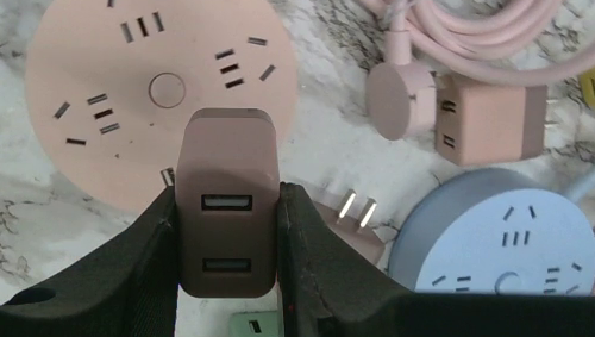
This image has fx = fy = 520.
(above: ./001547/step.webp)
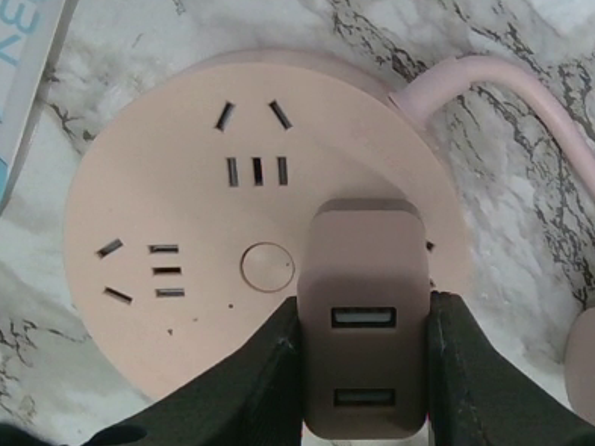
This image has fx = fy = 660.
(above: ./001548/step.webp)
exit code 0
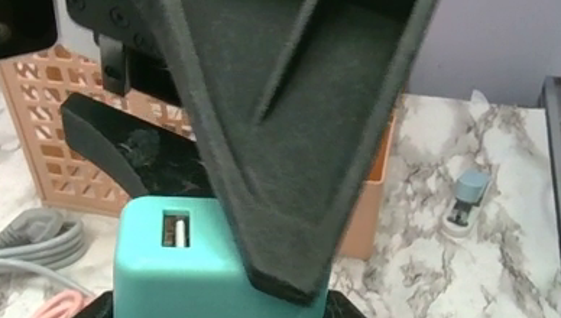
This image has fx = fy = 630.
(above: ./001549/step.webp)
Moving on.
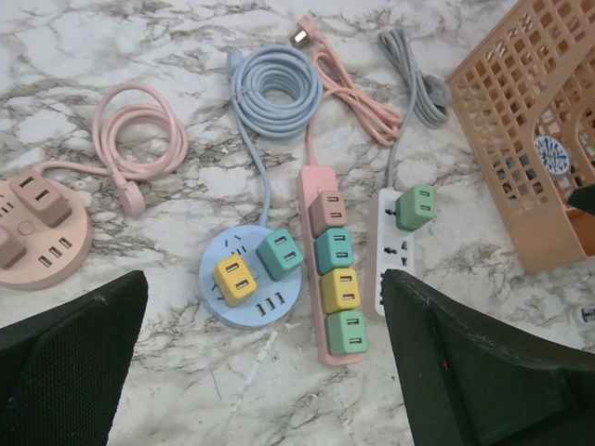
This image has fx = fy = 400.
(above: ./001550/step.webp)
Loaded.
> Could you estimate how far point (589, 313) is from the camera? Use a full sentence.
The range from the camera to point (589, 313) is 55.0 cm.
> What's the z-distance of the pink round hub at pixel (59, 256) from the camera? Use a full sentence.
The pink round hub at pixel (59, 256) has a depth from the camera of 37.3 cm.
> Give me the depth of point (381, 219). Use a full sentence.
Relative to the camera, point (381, 219) sits at a depth of 48.5 cm.
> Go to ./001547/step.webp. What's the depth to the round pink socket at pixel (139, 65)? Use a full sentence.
Relative to the camera, the round pink socket at pixel (139, 65) sits at a depth of 19.6 cm.
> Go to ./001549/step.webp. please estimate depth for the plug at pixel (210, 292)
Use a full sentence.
The range from the camera to the plug at pixel (210, 292) is 11.0 cm.
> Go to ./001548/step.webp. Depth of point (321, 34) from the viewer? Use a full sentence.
In camera coordinates, point (321, 34) has a depth of 18.5 cm.
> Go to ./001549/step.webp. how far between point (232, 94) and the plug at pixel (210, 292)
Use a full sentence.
As the crow flies, point (232, 94) to the plug at pixel (210, 292) is 4.1 cm.
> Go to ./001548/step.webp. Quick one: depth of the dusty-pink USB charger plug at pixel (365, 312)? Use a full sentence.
In camera coordinates, the dusty-pink USB charger plug at pixel (365, 312) has a depth of 12.9 cm.
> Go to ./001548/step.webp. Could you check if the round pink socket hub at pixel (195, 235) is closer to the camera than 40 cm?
yes
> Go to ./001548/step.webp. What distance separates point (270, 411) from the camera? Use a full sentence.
From the lens, point (270, 411) is about 8.4 cm away.
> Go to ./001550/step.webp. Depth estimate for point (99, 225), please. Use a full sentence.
The estimated depth of point (99, 225) from the camera is 42.0 cm.
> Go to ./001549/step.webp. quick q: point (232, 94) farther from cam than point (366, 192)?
no
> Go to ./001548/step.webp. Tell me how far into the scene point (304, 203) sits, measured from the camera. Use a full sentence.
Seen from the camera, point (304, 203) lies at a depth of 17.1 cm.
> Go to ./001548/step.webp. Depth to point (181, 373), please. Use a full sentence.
Point (181, 373) is at a depth of 19.3 cm.
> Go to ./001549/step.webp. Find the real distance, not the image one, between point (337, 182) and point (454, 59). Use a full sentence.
The vector from point (337, 182) to point (454, 59) has a length of 69.8 cm.
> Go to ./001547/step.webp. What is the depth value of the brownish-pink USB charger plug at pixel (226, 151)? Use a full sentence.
The photo places the brownish-pink USB charger plug at pixel (226, 151) at a depth of 12.7 cm.
